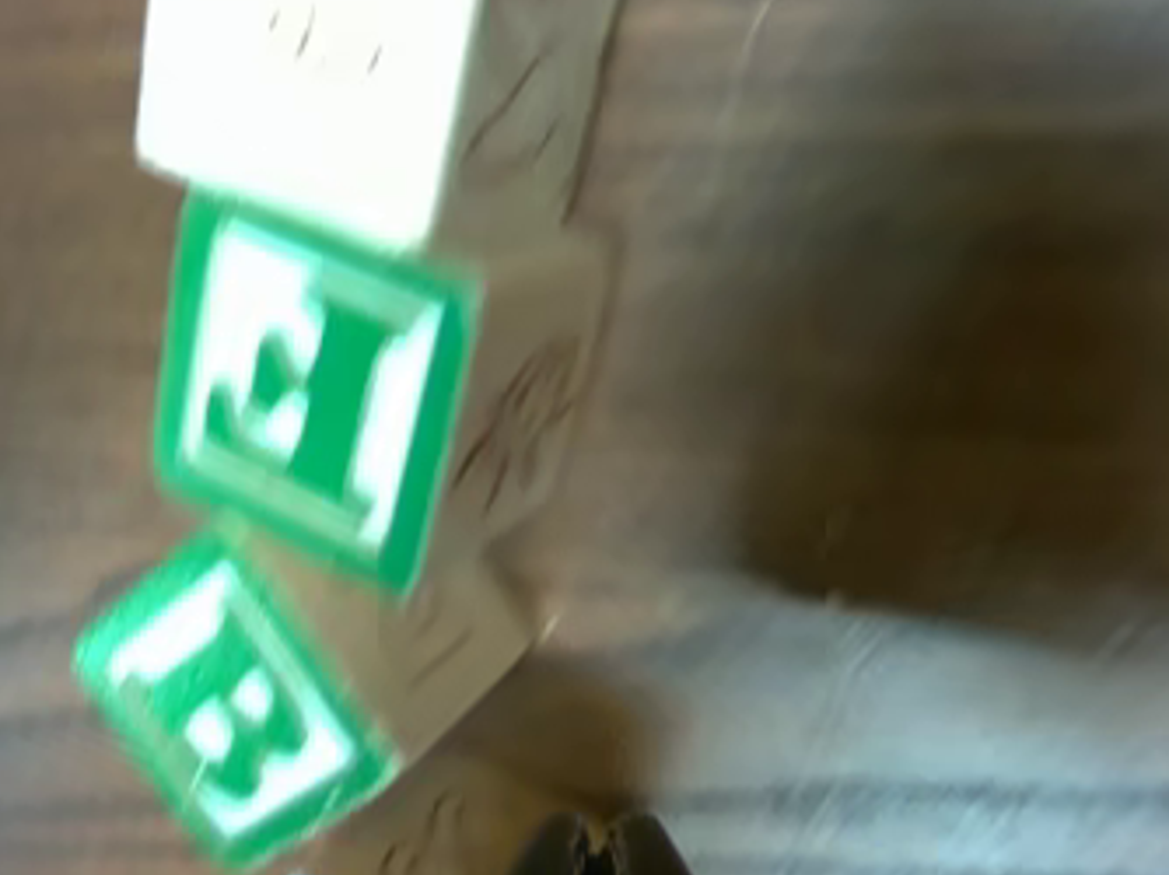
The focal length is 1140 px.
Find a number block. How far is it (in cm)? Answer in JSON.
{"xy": [372, 379], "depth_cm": 9.5}
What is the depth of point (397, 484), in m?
0.097
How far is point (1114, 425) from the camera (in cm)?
10.2
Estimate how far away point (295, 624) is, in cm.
10.6
